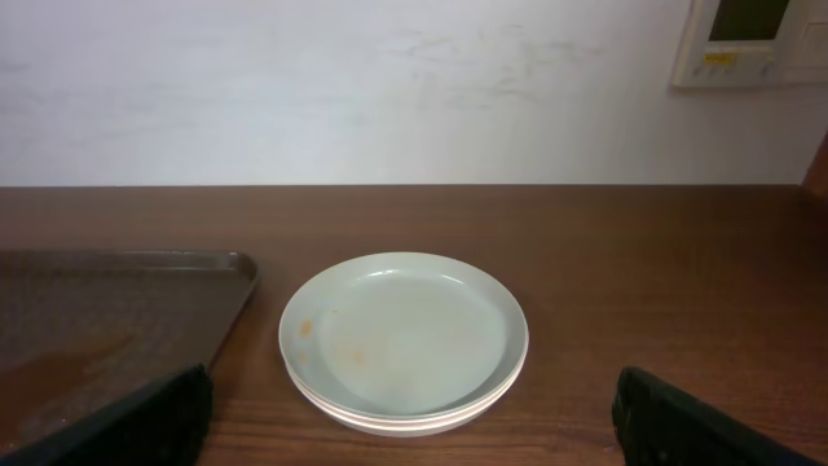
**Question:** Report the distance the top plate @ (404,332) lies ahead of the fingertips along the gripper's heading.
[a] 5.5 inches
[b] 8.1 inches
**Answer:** b

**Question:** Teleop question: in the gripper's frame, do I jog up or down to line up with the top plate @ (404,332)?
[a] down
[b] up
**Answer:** a

